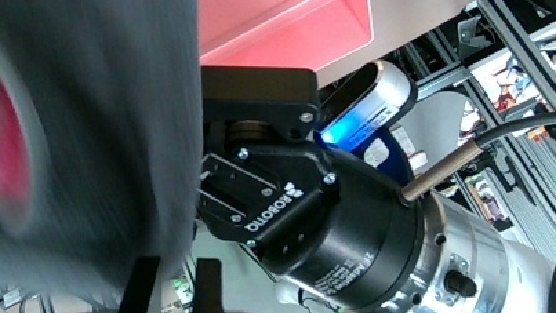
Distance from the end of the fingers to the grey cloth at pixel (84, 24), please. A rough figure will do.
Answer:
roughly 0.09 m
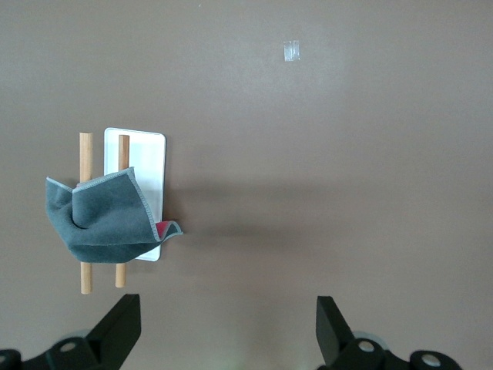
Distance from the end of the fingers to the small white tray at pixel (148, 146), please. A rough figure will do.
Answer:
roughly 0.42 m
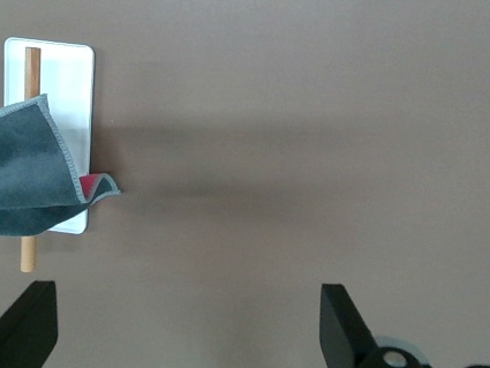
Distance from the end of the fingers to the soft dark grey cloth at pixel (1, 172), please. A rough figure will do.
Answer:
roughly 0.33 m
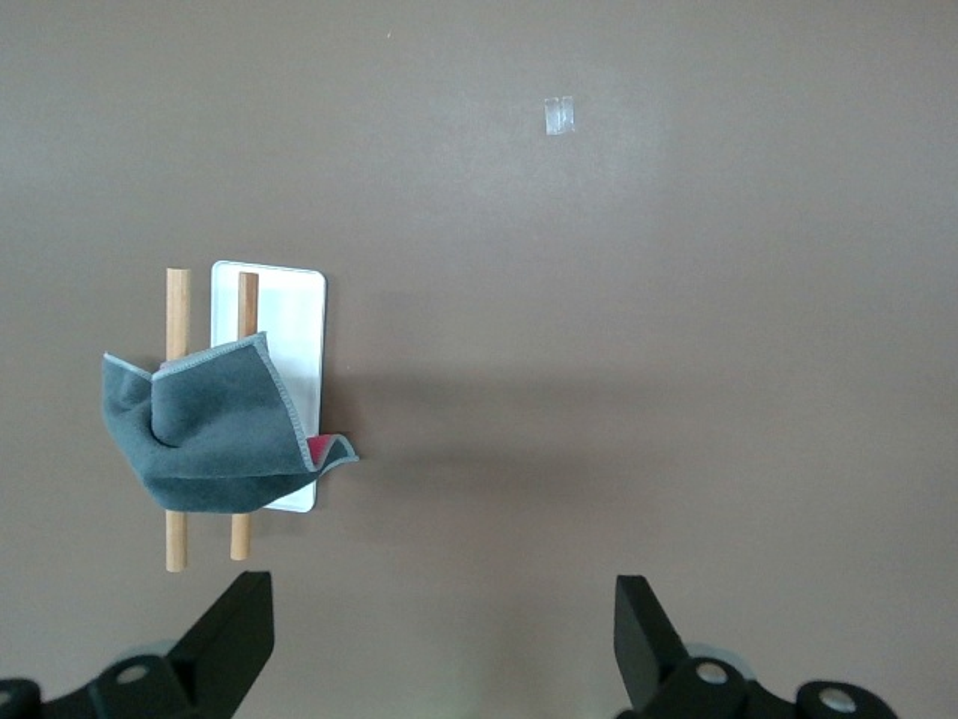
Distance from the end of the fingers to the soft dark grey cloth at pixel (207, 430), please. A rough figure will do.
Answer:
roughly 0.34 m
